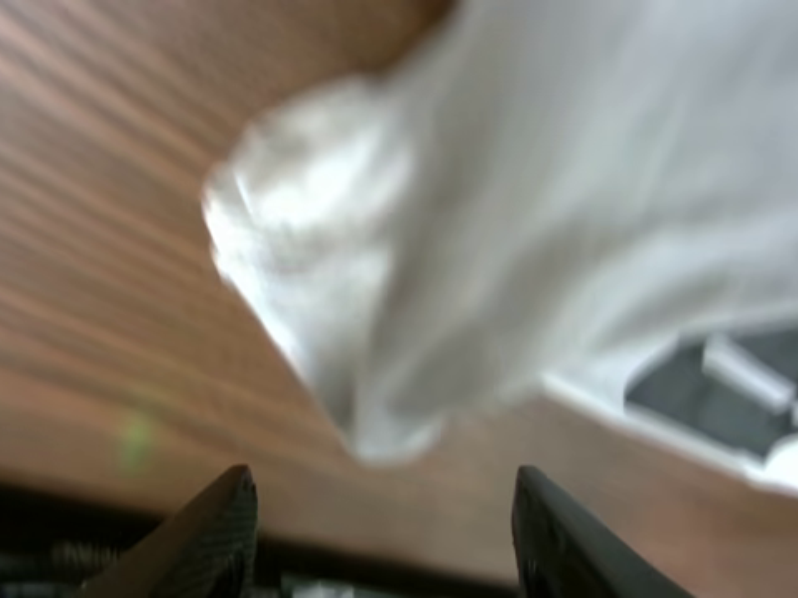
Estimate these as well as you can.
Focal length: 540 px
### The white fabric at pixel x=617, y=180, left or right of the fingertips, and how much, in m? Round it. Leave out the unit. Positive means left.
-0.05

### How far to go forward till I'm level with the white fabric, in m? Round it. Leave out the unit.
0.03

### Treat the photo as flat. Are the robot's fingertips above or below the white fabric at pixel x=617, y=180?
below

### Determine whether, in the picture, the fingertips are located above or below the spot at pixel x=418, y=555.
above

